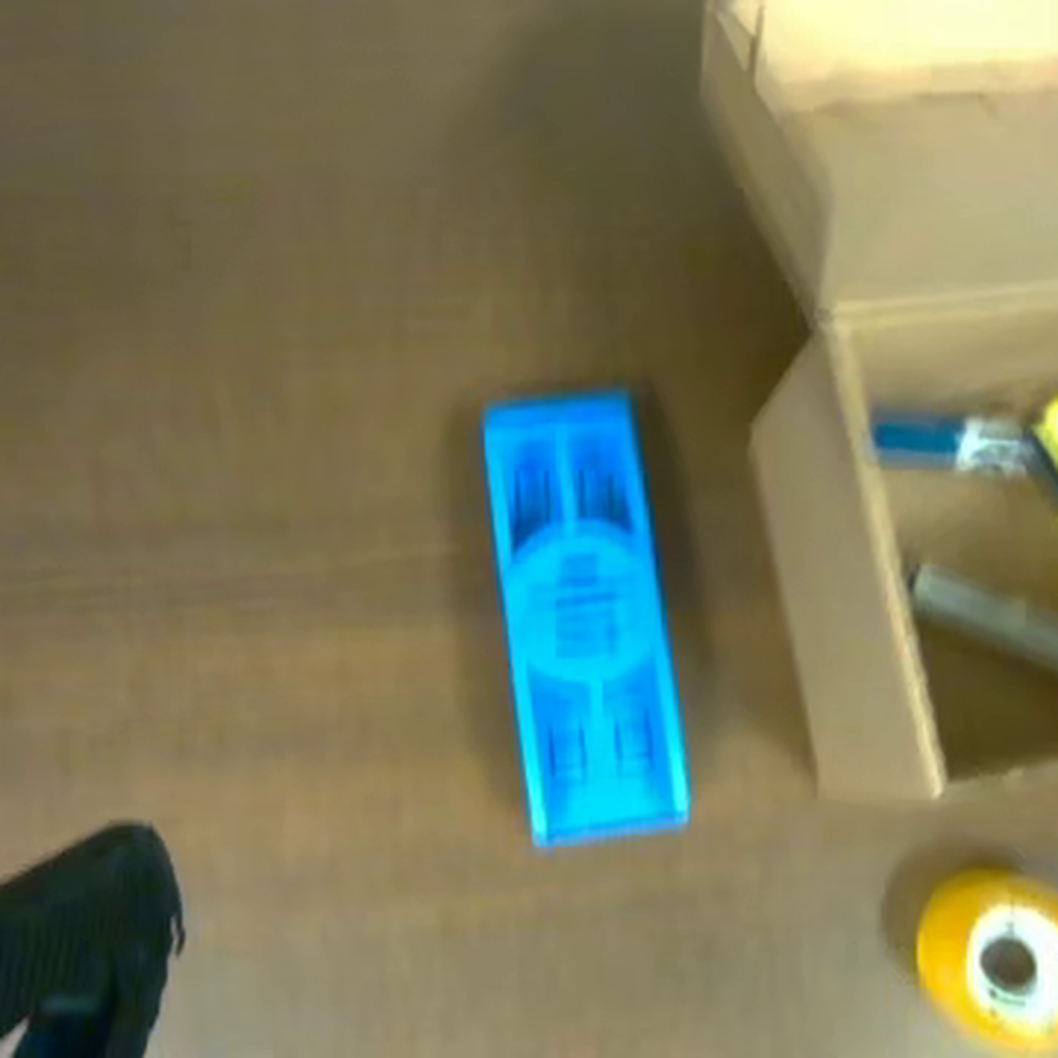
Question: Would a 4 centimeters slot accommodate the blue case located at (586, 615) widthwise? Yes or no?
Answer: No.

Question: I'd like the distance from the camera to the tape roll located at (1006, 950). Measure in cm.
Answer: 33.1

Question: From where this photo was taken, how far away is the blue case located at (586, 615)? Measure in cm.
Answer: 31.6

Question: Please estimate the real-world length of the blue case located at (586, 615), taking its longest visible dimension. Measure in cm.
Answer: 15.5

